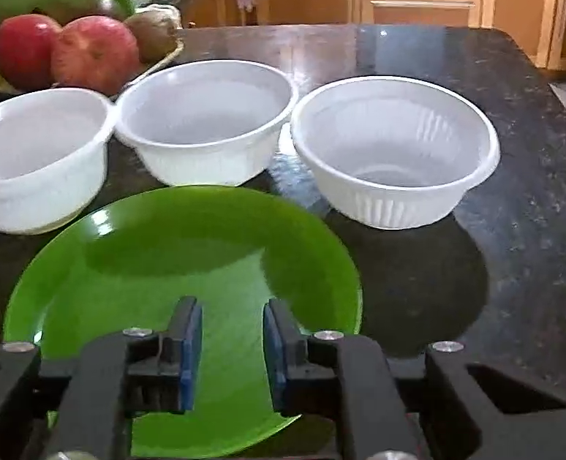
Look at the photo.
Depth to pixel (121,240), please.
Relative to the camera, pixel (121,240) sits at a depth of 33.4 centimeters.

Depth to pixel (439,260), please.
Relative to the camera, pixel (439,260) sits at a depth of 32.4 centimeters.

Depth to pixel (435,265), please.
Relative to the camera, pixel (435,265) sits at a depth of 32.2 centimeters.

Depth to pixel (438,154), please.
Relative to the camera, pixel (438,154) sits at a depth of 36.0 centimeters.

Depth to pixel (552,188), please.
Relative to the camera, pixel (552,188) sits at a depth of 36.9 centimeters.

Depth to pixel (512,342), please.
Relative to the camera, pixel (512,342) sits at a depth of 27.5 centimeters.

